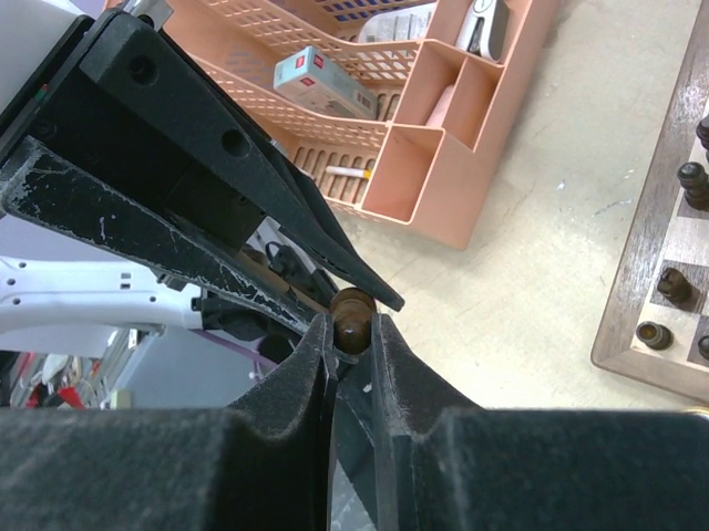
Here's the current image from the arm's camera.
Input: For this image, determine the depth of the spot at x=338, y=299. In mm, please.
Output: About 162 mm from the camera.
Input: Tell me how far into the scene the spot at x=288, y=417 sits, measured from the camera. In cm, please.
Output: It's about 7.1 cm away.
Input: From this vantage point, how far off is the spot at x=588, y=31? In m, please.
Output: The spot at x=588, y=31 sits about 0.418 m away.
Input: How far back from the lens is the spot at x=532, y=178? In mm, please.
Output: Depth: 423 mm.
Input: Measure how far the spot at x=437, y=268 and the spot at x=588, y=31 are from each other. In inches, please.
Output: Somewhere around 9.7 in.
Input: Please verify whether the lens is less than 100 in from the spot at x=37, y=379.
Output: yes
